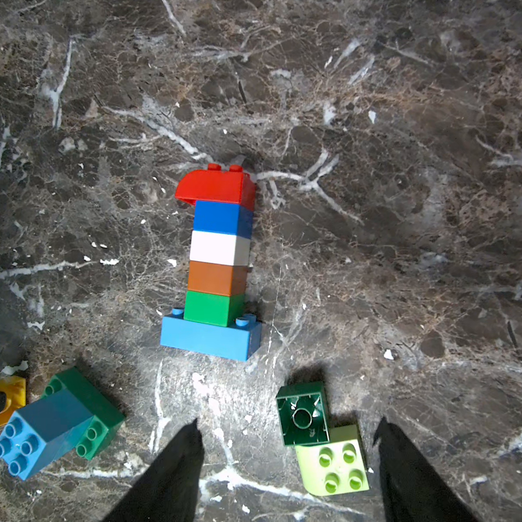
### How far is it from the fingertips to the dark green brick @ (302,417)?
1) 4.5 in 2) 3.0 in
1)

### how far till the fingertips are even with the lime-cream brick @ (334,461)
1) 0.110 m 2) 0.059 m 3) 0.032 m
2)

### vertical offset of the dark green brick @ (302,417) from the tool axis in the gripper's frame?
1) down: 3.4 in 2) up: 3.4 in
1)

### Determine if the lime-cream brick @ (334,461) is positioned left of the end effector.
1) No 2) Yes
1)

